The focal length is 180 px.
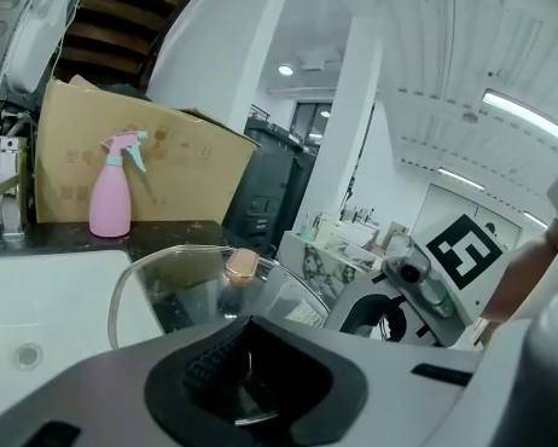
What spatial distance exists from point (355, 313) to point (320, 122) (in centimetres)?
687.4

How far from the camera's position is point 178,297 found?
206 millimetres

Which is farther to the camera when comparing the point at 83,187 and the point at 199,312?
the point at 83,187

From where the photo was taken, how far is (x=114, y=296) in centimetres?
14.9

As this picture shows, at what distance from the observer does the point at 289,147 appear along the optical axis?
3.961 ft

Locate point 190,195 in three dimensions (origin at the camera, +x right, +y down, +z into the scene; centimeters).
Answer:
(-23.6, -7.9, 45.0)

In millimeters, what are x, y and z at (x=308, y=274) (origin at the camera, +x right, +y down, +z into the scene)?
(143, 241, 852)

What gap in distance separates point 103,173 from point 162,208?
179mm

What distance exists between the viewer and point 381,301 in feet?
0.548

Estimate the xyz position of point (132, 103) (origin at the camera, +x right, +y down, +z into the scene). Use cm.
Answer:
(-26.5, -23.6, 24.0)

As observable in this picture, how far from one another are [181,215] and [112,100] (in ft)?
1.066

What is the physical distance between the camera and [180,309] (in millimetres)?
190

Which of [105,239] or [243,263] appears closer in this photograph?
[243,263]

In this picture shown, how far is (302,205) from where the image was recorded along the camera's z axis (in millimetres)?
1452

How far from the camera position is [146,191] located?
349 millimetres

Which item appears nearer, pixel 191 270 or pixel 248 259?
pixel 248 259

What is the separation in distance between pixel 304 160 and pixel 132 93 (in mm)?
1382

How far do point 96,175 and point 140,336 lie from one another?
0.333 meters

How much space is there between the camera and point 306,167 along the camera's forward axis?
157.7 centimetres

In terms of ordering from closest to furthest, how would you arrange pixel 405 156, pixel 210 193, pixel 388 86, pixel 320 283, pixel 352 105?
1. pixel 210 193
2. pixel 320 283
3. pixel 352 105
4. pixel 388 86
5. pixel 405 156

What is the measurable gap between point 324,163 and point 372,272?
1289mm

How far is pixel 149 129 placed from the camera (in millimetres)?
290

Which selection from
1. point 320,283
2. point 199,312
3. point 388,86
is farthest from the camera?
point 388,86
